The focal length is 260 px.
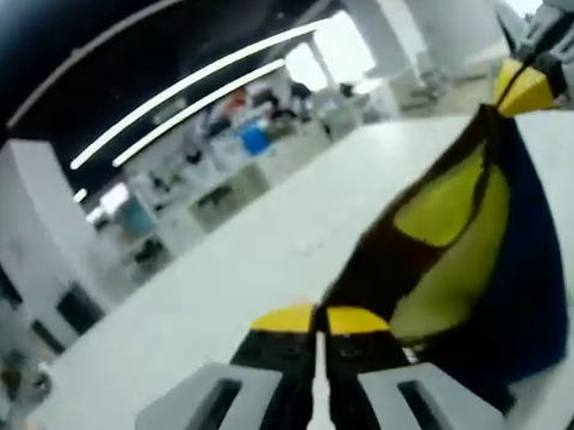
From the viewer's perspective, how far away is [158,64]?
299.0cm

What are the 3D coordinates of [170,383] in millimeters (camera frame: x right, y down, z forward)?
(-258, 358, 422)

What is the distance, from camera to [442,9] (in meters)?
2.809

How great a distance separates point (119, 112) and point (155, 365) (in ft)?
14.864

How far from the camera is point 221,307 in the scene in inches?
22.92

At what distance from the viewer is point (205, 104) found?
527.8cm

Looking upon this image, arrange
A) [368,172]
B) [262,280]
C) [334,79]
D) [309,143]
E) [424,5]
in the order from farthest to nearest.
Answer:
[334,79] → [424,5] → [309,143] → [368,172] → [262,280]

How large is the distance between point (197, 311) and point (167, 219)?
1814 millimetres

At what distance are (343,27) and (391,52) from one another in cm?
132.2

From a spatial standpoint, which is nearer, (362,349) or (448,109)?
(362,349)

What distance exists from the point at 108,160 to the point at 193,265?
19.262ft

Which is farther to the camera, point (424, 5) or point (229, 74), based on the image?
point (229, 74)

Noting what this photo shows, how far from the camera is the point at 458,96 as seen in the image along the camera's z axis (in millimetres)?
2914

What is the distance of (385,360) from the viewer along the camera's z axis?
65mm

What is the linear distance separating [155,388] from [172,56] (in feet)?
13.077

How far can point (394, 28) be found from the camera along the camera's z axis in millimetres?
3088

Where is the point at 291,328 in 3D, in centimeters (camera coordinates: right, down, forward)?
(0.1, 4.1, 8.8)

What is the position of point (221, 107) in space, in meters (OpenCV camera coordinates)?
(-1.541, -2.384, 5.344)

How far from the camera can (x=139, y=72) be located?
282.6 centimetres

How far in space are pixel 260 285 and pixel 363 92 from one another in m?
2.776

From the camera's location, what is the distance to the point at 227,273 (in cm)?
71.2

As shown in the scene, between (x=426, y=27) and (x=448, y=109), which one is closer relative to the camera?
(x=448, y=109)

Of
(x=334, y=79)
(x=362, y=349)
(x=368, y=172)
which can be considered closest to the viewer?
(x=362, y=349)
